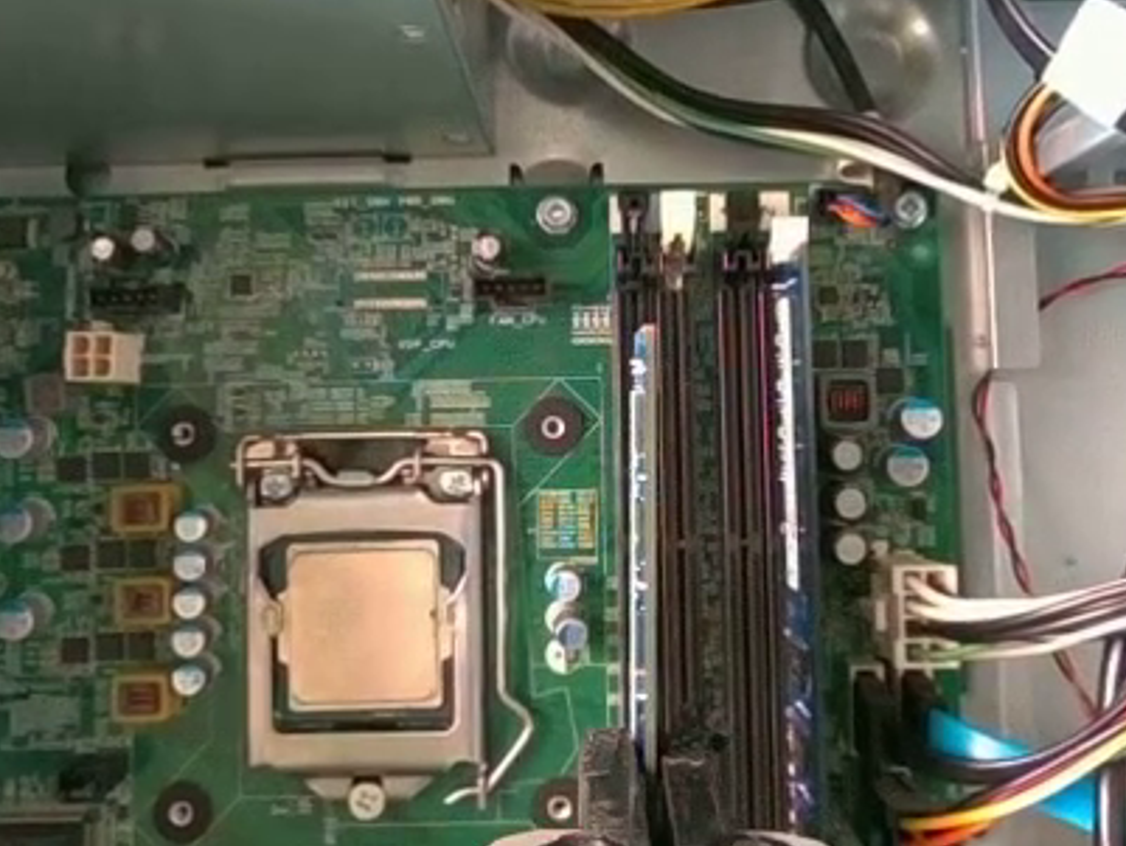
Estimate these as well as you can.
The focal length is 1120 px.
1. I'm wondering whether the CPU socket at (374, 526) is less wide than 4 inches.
Yes.
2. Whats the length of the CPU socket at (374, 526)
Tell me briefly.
Best guess, 2.7 inches.
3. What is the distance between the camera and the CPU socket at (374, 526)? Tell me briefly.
About 8.7 inches from the camera.
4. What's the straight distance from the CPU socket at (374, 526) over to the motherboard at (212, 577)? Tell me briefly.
That's roughly 1.4 inches.
